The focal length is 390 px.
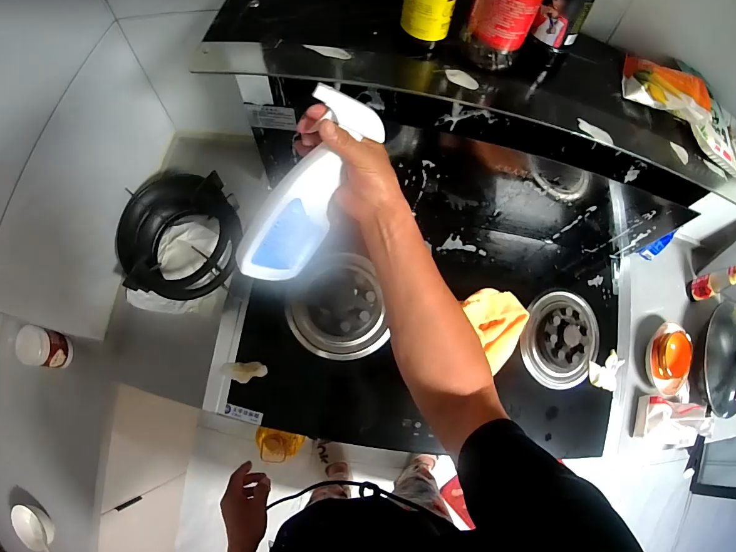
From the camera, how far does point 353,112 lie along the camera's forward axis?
382mm

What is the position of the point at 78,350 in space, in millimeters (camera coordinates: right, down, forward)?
(-648, 185, 681)

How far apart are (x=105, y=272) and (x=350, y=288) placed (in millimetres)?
501

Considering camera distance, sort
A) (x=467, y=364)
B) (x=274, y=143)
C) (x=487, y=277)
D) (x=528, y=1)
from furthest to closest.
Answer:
(x=487, y=277) > (x=274, y=143) > (x=467, y=364) > (x=528, y=1)

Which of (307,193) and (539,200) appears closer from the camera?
(307,193)

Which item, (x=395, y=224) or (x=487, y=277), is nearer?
(x=395, y=224)

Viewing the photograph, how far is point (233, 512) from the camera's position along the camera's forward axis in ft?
1.608

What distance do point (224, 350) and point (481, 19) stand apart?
0.703 meters

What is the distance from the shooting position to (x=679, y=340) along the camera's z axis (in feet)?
2.312

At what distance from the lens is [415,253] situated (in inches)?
16.71

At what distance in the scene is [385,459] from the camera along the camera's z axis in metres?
1.394

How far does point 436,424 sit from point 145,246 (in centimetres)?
65.8

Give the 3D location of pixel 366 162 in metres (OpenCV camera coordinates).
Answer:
(0.000, -0.118, 0.390)

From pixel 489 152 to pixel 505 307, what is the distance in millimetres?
390

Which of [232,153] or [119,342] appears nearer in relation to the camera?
[119,342]

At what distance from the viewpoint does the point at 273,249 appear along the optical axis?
470 millimetres

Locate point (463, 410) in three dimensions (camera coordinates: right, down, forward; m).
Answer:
(0.107, 0.147, 0.394)

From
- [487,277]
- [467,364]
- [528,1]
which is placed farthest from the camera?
[487,277]

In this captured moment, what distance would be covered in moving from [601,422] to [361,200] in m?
0.781

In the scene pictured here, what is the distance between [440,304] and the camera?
421mm

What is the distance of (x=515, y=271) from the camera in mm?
819

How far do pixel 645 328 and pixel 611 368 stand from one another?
0.178m

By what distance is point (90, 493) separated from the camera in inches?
25.08
